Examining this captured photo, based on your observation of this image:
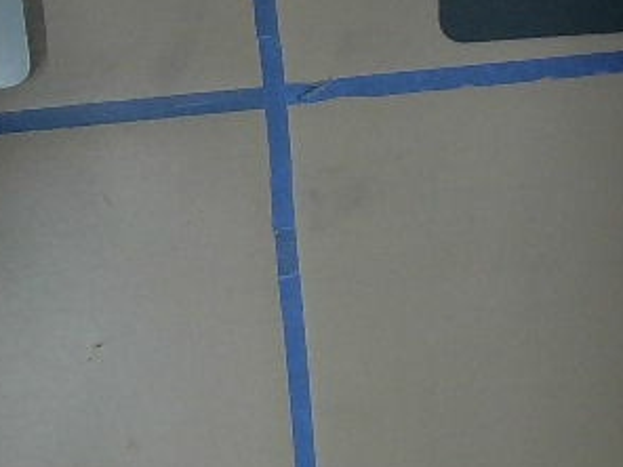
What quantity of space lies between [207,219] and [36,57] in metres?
0.106

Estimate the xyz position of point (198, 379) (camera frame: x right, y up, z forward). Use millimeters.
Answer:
(-54, -70, 468)

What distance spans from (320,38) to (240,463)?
20.8 cm

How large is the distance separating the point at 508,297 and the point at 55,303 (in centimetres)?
21.3

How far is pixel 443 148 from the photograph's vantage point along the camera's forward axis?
0.453 metres

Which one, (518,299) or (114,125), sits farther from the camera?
(518,299)

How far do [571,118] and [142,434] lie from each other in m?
0.251

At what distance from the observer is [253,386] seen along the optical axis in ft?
1.546

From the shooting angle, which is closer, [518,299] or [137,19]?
[137,19]

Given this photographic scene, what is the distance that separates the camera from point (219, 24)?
433 millimetres

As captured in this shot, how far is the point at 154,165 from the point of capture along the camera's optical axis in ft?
1.458

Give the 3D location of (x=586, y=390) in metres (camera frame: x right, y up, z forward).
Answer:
(0.132, -0.075, 0.485)

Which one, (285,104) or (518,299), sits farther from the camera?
(518,299)

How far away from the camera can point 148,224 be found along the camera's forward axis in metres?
0.450

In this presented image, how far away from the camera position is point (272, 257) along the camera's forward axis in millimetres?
458

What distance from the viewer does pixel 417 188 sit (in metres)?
0.456

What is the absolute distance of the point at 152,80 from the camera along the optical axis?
0.436m

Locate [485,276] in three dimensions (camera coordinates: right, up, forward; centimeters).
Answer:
(8.1, -2.0, 46.8)

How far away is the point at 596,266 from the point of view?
1.545 ft

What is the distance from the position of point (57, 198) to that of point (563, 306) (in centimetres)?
24.3

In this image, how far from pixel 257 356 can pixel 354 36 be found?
0.513 feet
